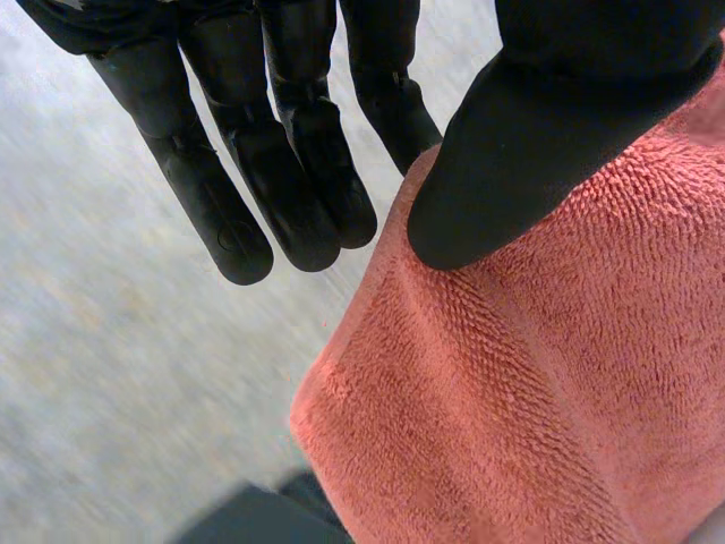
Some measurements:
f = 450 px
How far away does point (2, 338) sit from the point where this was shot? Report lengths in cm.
Looks like 57 cm.
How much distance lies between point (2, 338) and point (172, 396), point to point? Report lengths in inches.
Straight line: 9 in.
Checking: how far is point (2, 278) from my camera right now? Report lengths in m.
About 0.58 m.
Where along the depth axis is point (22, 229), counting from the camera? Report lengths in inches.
The depth is 23 in.
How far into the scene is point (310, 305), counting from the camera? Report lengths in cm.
Around 70 cm.
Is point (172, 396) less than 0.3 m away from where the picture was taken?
No.
